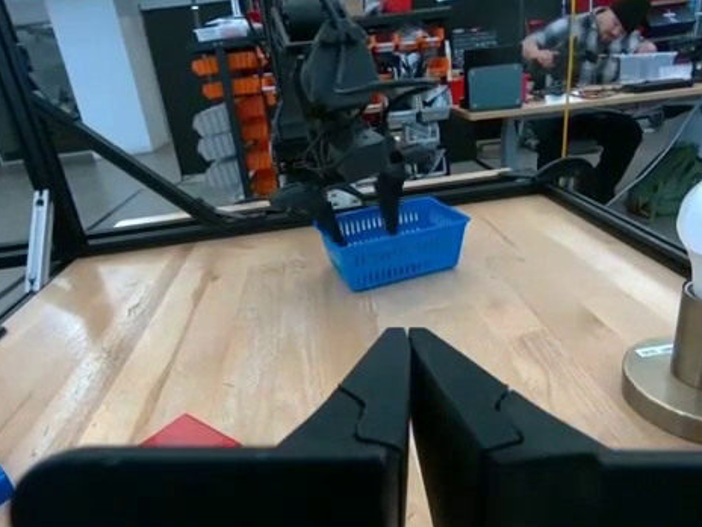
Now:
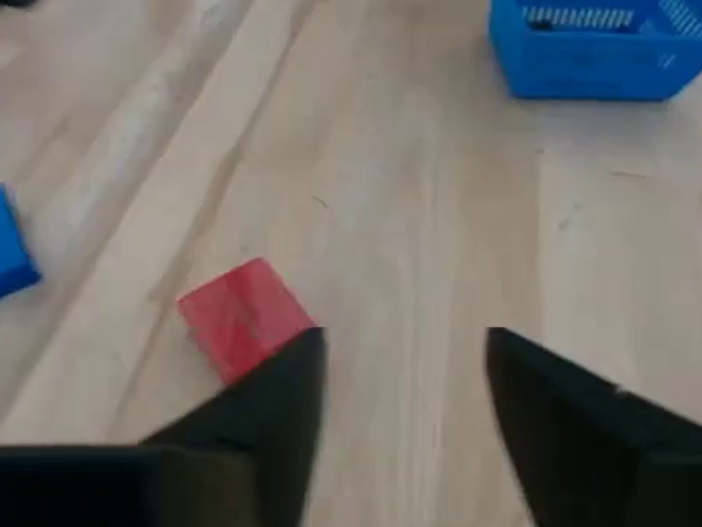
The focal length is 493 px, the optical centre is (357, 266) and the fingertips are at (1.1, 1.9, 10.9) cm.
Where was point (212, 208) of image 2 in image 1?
[149, 410]
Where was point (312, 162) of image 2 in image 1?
[218, 366]
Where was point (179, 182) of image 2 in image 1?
[122, 403]
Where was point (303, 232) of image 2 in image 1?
[218, 403]
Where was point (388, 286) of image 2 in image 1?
[284, 413]
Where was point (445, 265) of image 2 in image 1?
[323, 390]
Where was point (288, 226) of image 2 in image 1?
[206, 403]
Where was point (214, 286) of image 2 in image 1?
[154, 436]
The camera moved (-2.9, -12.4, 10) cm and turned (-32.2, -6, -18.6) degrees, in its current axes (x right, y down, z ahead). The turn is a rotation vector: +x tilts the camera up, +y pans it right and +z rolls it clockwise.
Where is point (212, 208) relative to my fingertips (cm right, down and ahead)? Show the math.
Match in image 1: (149, 410)
Lens distortion: small
With the camera's turn undone = (149, 410) rotated by (32.2, 6, 18.6) degrees = (213, 63)
Disparity in y = 63 - 208 = -145 px
Pixels from centre = 63 - 266 = -203 px
Depth = (focal length × move down - pixels from centre × move ahead) / disparity = (493 × (-12.4) - (-203) × 10) / (-145) = (-6113.2 - (-2030)) / (-145) = -4083.2 / (-145) = 28.2 cm
Right of the camera = (x - centre x) × depth / focal length = (212 - 357) × 28.2 / 493 = -8.3 cm
Down from the camera = (y - centre y) × depth / focal length = (208 - 266) × 28.2 / 493 = -3.3 cm
From the fingertips = (right, down, depth) - fingertips = (-8.3, -3.3, 28.2) - (1.1, 1.9, 10.9) = (-9.4, -5.2, 17.3) cm
If I closed now, would that point be between the fingertips? no
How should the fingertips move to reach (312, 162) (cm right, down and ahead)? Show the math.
Match in image 1: (218, 366)
Lens distortion: small
With the camera's turn undone = (218, 366) rotated by (32.2, 6, 18.6) degrees = (287, 40)
Disparity in y = 40 - 162 = -122 px
Pixels from centre = 40 - 266 = -226 px
Depth = (focal length × move down - pixels from centre × move ahead) / disparity = (493 × (-12.4) - (-226) × 10) / (-122) = (-6113.2 - (-2260)) / (-122) = -3853.2 / (-122) = 31.6 cm
Right of the camera = (x - centre x) × depth / focal length = (312 - 357) × 31.6 / 493 = -2.9 cm
Down from the camera = (y - centre y) × depth / focal length = (162 - 266) × 31.6 / 493 = -6.7 cm
From the fingertips = (right, down, depth) - fingertips = (-2.9, -6.7, 31.6) - (1.1, 1.9, 10.9) = (-4.0, -8.6, 20.7) cm
If I closed now, would that point be between the fingertips? no
